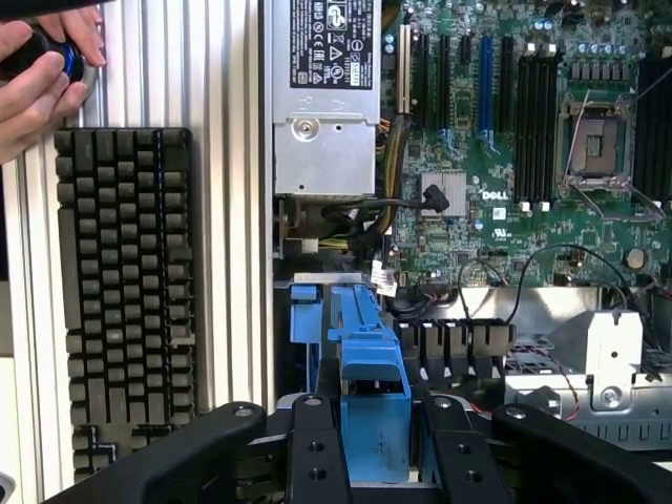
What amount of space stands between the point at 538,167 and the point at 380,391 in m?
0.369

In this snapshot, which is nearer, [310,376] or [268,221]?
[268,221]

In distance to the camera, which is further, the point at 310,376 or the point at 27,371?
the point at 27,371

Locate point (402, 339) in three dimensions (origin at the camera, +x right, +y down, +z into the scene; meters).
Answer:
(0.056, 0.070, 0.346)

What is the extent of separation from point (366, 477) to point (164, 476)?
0.195 feet

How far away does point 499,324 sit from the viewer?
13.91 inches

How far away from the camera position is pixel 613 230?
0.427 metres

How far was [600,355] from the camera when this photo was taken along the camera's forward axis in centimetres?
34.9

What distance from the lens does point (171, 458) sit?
8.3cm

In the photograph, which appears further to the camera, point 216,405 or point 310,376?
point 216,405

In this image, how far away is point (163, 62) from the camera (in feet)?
1.339

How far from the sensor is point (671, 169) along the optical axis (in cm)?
41.8

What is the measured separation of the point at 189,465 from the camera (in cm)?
8.4

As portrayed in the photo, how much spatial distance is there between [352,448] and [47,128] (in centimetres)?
44.8

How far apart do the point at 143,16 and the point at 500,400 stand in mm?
491

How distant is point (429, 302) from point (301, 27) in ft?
0.889

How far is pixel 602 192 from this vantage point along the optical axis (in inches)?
16.59

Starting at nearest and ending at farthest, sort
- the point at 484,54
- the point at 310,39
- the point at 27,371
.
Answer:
the point at 310,39 → the point at 484,54 → the point at 27,371

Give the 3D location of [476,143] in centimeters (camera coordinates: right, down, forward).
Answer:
(14.0, -11.3, 41.0)

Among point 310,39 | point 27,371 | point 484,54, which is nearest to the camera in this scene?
point 310,39

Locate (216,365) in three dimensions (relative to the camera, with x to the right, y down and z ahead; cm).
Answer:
(-12.5, 11.5, 43.4)

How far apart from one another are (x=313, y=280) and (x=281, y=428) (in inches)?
6.75

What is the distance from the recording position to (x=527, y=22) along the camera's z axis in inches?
15.84
